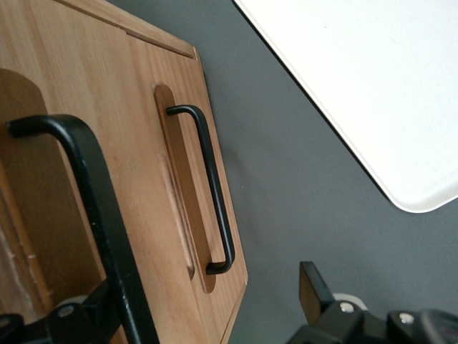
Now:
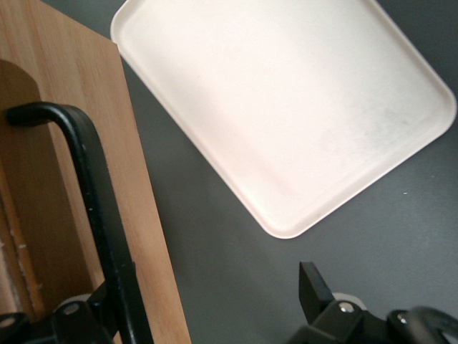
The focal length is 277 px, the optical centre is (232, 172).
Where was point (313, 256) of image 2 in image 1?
[445, 233]
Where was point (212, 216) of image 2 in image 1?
[328, 185]
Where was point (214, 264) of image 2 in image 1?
[324, 236]
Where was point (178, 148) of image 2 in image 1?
[296, 109]
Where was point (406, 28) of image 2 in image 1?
out of view
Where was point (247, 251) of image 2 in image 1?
[366, 225]
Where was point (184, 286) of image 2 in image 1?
[288, 257]
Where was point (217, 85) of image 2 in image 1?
[351, 36]
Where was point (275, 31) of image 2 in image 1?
out of view
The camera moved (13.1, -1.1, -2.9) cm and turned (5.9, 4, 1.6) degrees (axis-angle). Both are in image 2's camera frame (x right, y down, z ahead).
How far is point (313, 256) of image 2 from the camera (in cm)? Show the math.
In image 1: (445, 233)
Lens distortion: small
With the camera's turn undone = (445, 233) rotated by (-5.9, -4, -1.6) degrees = (423, 254)
Parallax in x = 423 - 313 = 110 px
Pixels from centre = 423 - 232 = 191 px
Depth = (focal length * move right - pixels from centre * move ahead) / parallax = (277 * 13.1 - 191 * (-2.9)) / 110 = (3628.7 - (-553.9)) / 110 = 4182.6 / 110 = 38.0 cm
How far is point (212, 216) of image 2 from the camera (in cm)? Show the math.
In image 1: (328, 185)
Lens distortion: small
With the camera's turn undone = (328, 185) rotated by (-5.9, -4, -1.6) degrees = (308, 211)
Parallax in x = 308 - 212 = 96 px
Pixels from centre = 308 - 232 = 76 px
Depth = (focal length * move right - pixels from centre * move ahead) / parallax = (277 * 13.1 - 76 * (-2.9)) / 96 = (3628.7 - (-220.4)) / 96 = 3849.1 / 96 = 40.1 cm
